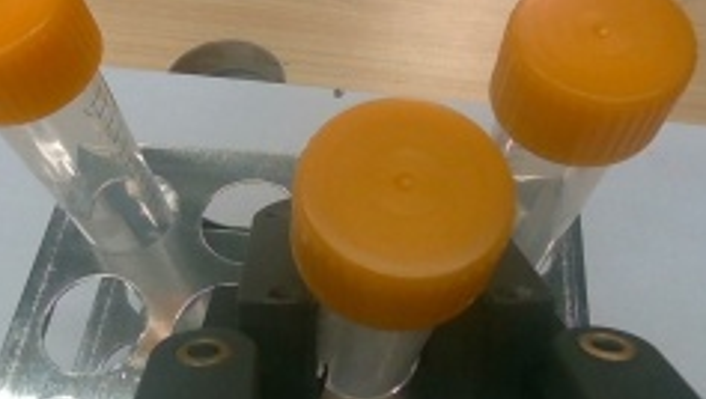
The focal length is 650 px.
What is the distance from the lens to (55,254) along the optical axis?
0.117m

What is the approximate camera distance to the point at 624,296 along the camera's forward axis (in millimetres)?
201

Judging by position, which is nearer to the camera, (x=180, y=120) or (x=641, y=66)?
(x=641, y=66)

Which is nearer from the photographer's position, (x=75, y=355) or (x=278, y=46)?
(x=75, y=355)

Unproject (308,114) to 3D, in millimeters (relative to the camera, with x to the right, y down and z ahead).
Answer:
(-16, -30, 236)

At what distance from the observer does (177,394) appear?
0.065 m

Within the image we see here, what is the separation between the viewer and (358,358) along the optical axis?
0.079 metres

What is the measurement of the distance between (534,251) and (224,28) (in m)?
0.230

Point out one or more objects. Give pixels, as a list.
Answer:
- clear tube (391, 290)

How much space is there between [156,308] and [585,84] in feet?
0.220

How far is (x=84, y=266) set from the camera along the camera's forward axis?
111mm

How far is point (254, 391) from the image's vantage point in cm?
6.6

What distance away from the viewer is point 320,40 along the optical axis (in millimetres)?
286

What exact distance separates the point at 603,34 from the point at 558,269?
0.138ft

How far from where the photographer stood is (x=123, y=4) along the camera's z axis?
11.67 inches

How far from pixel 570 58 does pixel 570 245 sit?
0.164 feet

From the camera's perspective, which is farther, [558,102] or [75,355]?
[75,355]

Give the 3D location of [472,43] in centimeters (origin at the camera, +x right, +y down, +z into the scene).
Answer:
(5.1, -6.6, 28.7)
